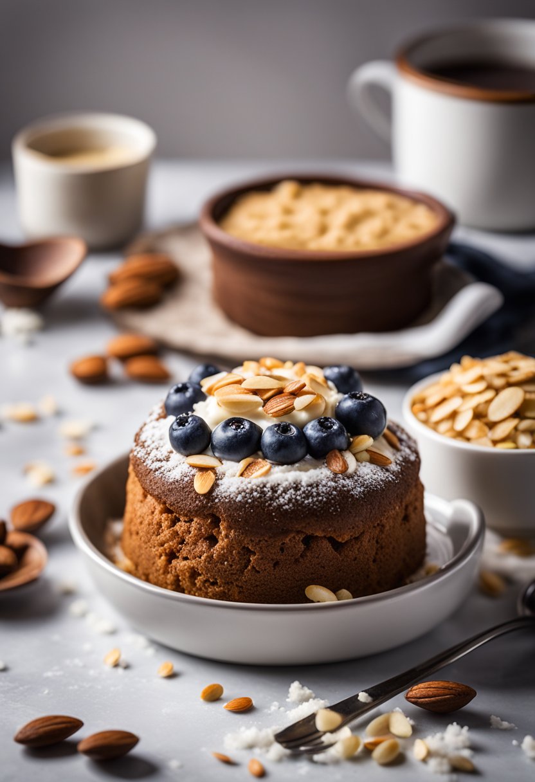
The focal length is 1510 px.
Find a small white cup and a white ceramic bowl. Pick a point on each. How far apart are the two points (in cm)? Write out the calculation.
Small white cup: at (86, 182), depth ≈ 78.0 cm
White ceramic bowl: at (282, 622), depth ≈ 45.3 cm
Gap across the image ≈ 20.2 cm
Depth gap = 78.0 − 45.3 = 32.7 cm
Distance = √(gap across the image² + depth gap²) = √(20.2² + 32.7²) = 38.4 cm
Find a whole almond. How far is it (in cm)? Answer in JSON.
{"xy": [47, 730], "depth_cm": 43.9}
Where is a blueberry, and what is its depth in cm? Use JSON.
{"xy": [235, 438], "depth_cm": 46.6}
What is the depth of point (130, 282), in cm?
74.1
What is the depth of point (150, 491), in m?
0.481
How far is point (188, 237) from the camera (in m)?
0.818
